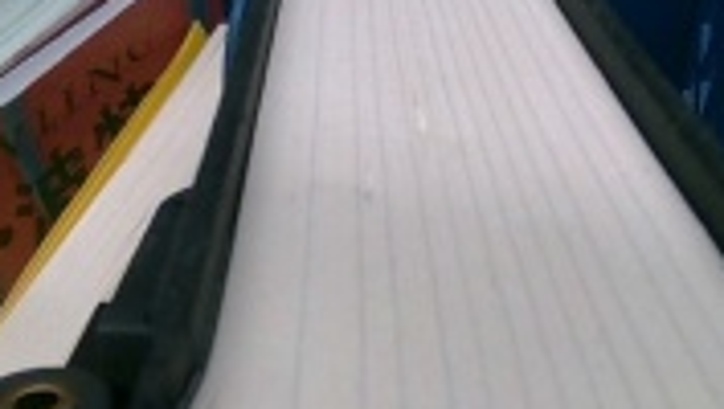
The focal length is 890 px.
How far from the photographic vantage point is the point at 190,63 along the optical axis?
0.219 meters

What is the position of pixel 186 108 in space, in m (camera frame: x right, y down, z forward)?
(-0.040, -0.022, 0.201)

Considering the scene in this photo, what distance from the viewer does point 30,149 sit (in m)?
0.191

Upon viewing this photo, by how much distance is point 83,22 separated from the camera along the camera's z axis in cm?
19.6

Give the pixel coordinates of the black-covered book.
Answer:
[505, 222]

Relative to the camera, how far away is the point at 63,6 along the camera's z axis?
199 mm

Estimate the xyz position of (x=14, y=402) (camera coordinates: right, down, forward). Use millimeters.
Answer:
(-26, 15, 67)

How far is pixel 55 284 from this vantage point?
6.53 inches

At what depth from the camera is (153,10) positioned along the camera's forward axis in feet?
0.691

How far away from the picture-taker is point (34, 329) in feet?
0.516

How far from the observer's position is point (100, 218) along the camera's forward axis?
0.584 feet
